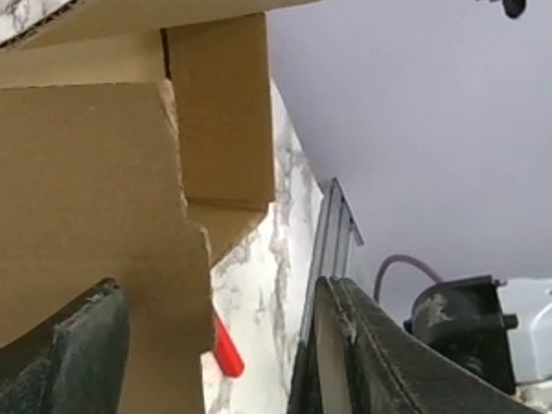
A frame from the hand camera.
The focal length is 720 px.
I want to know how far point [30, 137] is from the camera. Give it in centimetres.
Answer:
14.0 cm or so.
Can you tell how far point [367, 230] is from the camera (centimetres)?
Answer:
About 85.6 cm from the camera.
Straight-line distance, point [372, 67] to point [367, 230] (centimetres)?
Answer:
roughly 20.0 cm
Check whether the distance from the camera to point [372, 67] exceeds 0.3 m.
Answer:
Yep
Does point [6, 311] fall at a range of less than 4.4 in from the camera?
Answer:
Nope
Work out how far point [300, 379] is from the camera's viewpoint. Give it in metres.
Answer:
I'd say 0.531 m.
